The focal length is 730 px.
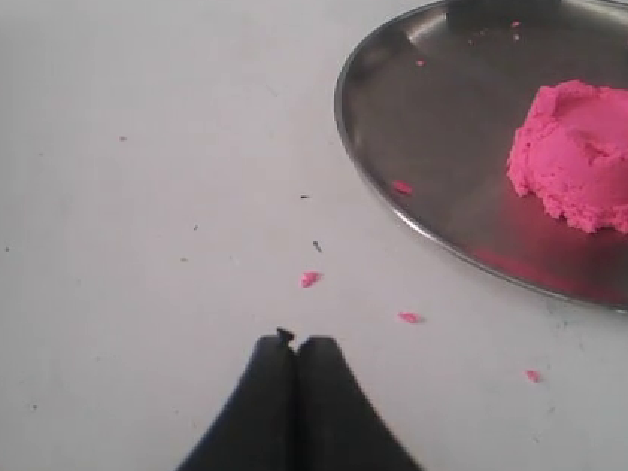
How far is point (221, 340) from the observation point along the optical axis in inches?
11.24

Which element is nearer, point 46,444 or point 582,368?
point 46,444

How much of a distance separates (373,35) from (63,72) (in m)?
0.182

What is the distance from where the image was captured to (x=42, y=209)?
0.333 meters

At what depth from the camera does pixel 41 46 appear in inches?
17.01

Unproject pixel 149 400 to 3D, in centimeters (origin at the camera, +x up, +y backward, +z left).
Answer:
(-5.9, -26.5, 5.9)

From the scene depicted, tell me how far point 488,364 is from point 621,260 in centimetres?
9.1

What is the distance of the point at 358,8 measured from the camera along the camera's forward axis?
0.483 metres

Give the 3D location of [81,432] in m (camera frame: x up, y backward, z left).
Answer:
(-0.068, -0.255, 0.080)

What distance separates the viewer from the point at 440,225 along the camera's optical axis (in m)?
0.339

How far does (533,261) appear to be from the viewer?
329 millimetres

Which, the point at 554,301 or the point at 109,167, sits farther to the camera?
the point at 109,167

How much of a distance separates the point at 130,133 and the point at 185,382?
6.20 inches

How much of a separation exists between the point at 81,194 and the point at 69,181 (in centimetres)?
1.2

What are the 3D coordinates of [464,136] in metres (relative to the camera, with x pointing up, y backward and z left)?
(0.053, -0.389, -0.080)

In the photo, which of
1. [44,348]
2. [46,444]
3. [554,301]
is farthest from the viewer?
[554,301]

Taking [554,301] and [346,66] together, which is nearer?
[554,301]

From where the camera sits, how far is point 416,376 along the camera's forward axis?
11.04 inches

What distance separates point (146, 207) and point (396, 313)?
12.4cm

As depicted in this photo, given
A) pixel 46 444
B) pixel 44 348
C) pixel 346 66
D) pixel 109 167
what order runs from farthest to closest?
pixel 346 66, pixel 109 167, pixel 44 348, pixel 46 444

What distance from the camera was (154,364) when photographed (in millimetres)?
276

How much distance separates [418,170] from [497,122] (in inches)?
2.52

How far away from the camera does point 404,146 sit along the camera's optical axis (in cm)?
37.9
